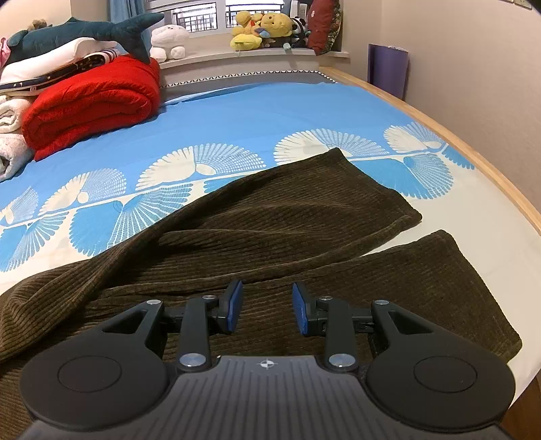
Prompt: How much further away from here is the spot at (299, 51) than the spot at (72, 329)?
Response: approx. 89.7 cm

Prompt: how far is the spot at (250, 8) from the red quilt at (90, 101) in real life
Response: approx. 169.0 cm

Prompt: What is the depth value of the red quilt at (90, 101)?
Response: approx. 60.8 cm

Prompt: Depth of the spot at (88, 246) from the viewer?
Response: approx. 35.5 cm

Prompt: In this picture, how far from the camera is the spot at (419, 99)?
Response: approx. 98.7 cm

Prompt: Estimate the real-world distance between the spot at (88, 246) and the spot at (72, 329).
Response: approx. 17.3 cm

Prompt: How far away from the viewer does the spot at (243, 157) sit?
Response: approx. 52.7 cm

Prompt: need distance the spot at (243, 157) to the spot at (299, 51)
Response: approx. 101.4 cm

